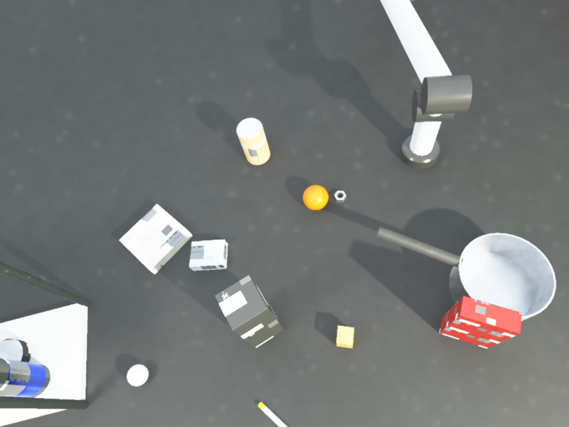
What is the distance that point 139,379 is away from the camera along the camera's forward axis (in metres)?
0.808

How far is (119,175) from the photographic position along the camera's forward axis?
43.61 inches

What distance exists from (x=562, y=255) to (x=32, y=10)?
1.984m

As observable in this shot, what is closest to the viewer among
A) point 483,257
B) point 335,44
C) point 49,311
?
point 483,257

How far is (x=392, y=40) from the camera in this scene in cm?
119.9

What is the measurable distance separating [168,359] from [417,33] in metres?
0.880

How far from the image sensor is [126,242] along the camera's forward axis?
0.971 meters

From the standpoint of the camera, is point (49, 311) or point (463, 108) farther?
point (49, 311)

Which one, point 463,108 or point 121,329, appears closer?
point 463,108

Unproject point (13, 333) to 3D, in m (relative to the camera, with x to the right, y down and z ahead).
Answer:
(-0.639, 0.283, 0.915)

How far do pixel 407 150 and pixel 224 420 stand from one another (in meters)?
0.742

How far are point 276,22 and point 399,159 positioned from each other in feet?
2.221

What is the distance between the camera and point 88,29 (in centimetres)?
144.4

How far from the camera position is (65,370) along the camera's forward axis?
0.858 m

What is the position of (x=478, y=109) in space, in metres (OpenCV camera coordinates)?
(0.519, -0.277, 1.037)

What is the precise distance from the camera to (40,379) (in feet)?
2.715

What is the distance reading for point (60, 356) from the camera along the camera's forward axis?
87.3 centimetres
